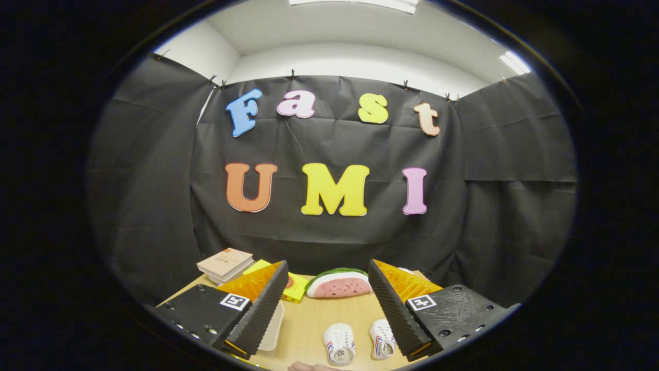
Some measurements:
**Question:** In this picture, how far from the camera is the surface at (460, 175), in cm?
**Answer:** 84.1

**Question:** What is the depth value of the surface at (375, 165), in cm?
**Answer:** 85.3

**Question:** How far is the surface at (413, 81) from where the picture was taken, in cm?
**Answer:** 87.8

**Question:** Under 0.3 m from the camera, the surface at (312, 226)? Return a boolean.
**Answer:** false

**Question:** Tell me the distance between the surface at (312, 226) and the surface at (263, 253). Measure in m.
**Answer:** 0.356

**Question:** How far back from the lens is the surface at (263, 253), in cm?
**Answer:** 82.7

